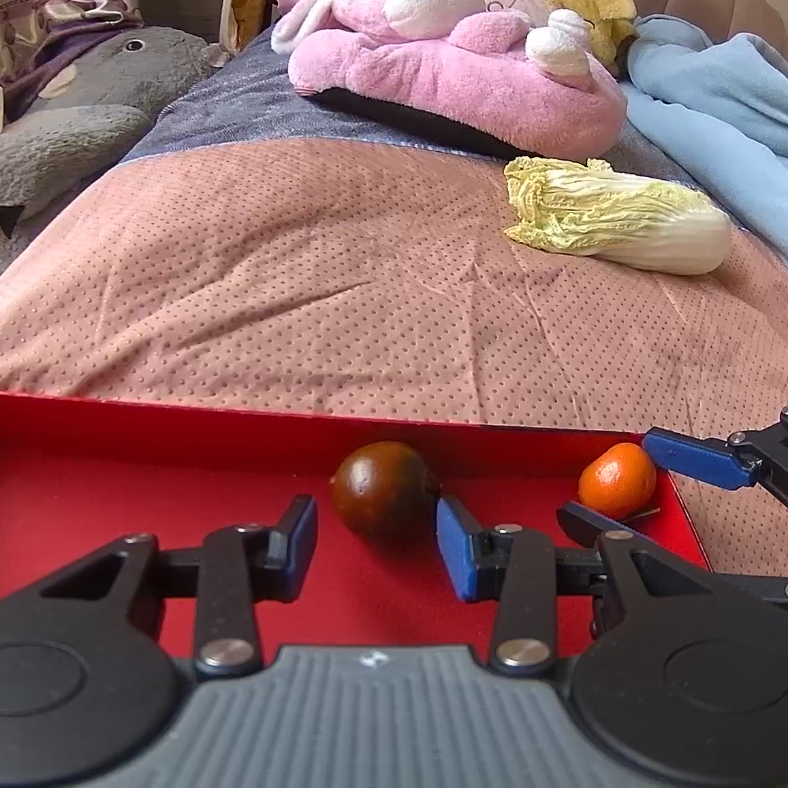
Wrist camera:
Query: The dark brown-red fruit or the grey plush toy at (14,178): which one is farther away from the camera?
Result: That would be the grey plush toy.
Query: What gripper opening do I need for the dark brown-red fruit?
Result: Close to 3.9 centimetres.
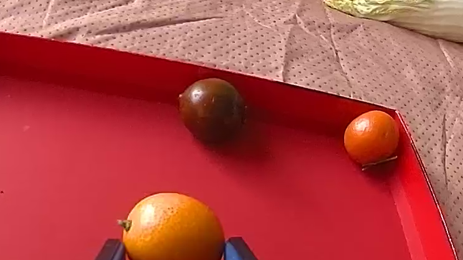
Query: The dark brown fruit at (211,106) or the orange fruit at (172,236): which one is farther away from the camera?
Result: That would be the dark brown fruit.
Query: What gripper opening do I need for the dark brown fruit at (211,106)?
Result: Close to 3.8 centimetres.
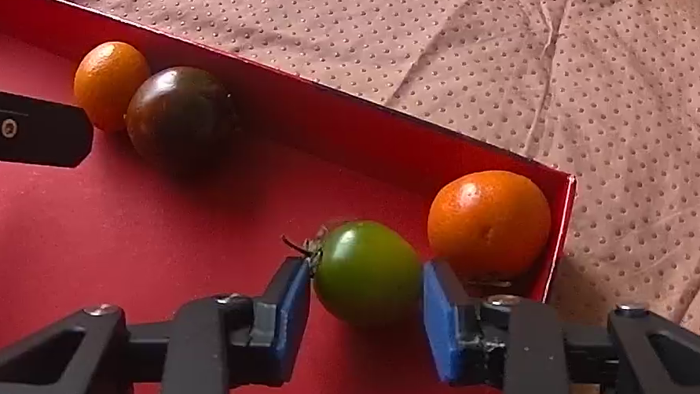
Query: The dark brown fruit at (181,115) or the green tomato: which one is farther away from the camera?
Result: That would be the dark brown fruit.
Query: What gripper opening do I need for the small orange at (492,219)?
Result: Close to 3.7 centimetres.
